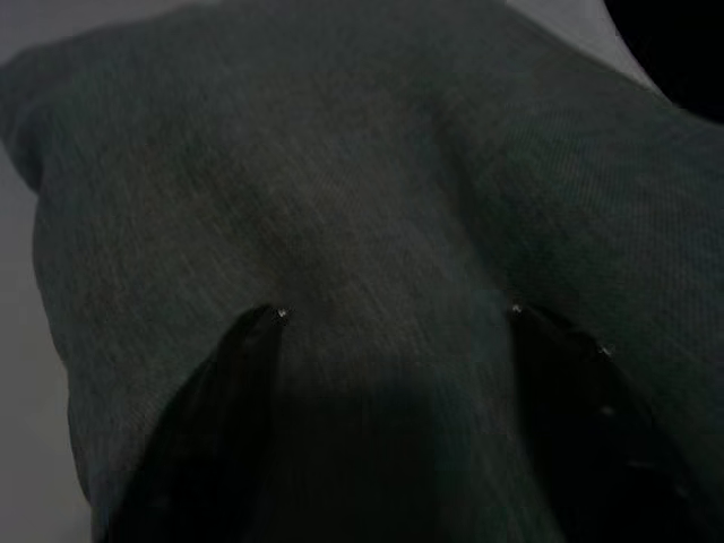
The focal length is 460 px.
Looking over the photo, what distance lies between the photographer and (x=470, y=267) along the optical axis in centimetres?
10.7

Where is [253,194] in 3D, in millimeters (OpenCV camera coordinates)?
(-27, -18, 113)

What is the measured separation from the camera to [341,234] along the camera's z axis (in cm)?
10.7

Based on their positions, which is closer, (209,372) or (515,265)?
(209,372)

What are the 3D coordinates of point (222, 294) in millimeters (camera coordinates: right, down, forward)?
(-33, 6, 107)

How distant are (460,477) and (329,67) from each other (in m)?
0.111

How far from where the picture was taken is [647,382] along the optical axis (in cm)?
8.9

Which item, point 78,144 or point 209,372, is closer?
point 209,372

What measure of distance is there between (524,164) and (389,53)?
57 mm

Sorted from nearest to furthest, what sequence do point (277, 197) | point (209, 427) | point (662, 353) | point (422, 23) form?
point (209, 427) < point (662, 353) < point (277, 197) < point (422, 23)

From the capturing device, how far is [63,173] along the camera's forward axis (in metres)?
0.122

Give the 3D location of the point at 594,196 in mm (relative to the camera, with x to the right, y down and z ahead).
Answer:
(51, -16, 102)

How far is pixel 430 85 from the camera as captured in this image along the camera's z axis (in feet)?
0.424

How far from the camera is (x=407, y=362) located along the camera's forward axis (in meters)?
0.097

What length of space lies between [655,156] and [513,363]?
60 millimetres

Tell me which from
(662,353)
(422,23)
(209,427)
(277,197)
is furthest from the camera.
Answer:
(422,23)

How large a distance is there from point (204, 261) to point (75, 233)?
0.035 meters

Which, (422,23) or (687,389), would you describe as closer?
(687,389)

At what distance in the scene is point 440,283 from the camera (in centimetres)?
10.5

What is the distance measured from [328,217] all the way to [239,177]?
2.6 cm

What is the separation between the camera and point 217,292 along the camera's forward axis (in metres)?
0.107

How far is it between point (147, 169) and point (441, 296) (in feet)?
0.271

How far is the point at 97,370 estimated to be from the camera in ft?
0.331
